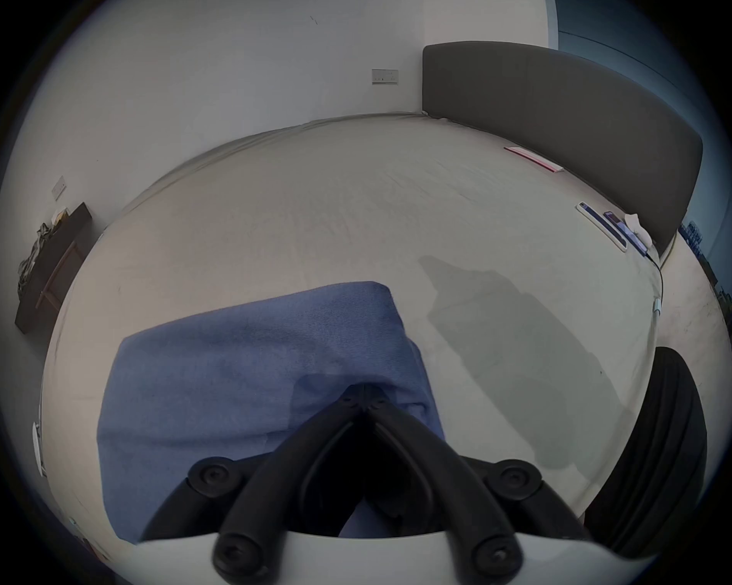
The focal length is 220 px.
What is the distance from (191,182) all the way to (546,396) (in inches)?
37.01

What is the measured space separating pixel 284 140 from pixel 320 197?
1.993 feet

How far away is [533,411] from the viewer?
0.373 ft

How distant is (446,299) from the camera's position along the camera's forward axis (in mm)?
181

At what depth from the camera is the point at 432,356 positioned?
151 millimetres

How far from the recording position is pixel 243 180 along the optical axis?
410 mm

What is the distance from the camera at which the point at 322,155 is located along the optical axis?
460mm

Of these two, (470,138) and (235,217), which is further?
(470,138)

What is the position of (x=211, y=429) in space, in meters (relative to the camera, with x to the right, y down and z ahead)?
(-0.103, 0.091, 0.103)

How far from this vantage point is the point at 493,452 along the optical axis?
102 mm

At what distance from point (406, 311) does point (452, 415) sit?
8.7cm

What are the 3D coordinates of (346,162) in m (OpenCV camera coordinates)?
(-0.040, -0.272, 0.406)

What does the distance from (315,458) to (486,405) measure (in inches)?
4.86

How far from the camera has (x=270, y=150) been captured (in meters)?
0.578

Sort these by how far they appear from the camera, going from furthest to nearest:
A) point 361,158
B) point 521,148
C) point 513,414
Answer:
1. point 521,148
2. point 361,158
3. point 513,414

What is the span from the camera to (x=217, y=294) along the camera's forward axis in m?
0.198

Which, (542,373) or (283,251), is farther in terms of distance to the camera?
(283,251)

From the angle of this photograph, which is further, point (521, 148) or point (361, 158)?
point (521, 148)

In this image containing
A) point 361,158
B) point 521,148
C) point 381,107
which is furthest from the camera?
point 381,107

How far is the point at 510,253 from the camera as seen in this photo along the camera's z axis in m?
0.215

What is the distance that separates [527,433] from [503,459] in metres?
0.026

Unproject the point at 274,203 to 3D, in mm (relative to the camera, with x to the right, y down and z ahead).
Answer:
(-145, -141, 310)

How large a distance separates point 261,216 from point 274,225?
4.4cm
